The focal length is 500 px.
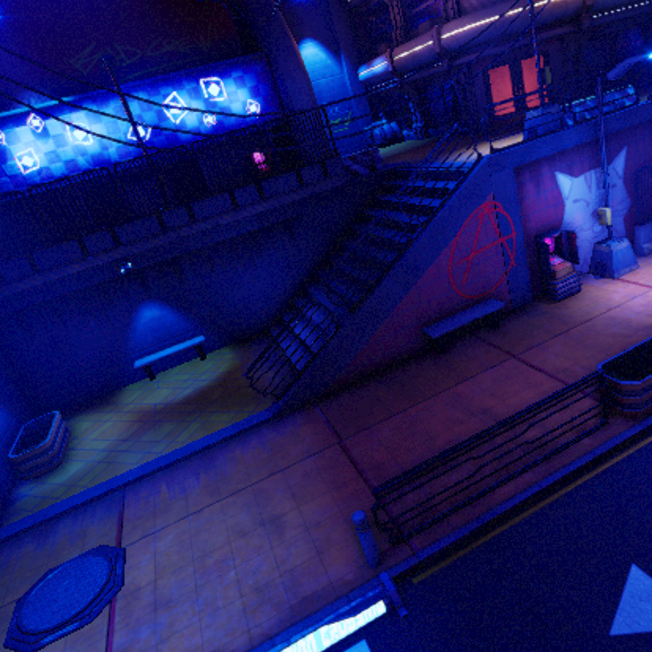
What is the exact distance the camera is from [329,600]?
7.95 m

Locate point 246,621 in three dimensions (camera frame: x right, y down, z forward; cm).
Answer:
(-120, 466, 815)

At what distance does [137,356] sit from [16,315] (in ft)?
12.3

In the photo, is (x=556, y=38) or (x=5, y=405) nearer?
(x=5, y=405)

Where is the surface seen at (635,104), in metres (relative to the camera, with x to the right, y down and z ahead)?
(9.56, -6.81, 14.54)

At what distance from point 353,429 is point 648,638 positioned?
277 inches

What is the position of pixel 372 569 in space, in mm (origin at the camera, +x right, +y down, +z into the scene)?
(802, 3973, 8200)

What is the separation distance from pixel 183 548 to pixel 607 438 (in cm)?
842

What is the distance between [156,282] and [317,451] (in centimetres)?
949

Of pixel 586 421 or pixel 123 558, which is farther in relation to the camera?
pixel 123 558

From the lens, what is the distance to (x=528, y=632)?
21.7ft

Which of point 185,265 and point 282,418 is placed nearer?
point 282,418

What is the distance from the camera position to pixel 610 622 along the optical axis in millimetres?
6348

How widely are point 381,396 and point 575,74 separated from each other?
17.1 metres

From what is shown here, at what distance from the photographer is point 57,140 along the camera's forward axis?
21.6 m

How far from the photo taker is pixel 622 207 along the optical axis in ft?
51.1

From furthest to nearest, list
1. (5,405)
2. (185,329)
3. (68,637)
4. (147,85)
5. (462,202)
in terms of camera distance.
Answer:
(147,85) > (185,329) > (5,405) > (462,202) > (68,637)

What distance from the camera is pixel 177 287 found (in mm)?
18246

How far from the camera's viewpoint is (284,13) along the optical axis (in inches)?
1125

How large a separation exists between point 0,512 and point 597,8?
2605 cm

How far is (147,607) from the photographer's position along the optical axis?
911cm

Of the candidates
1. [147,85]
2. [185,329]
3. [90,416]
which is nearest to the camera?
[90,416]

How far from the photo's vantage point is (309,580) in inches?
332
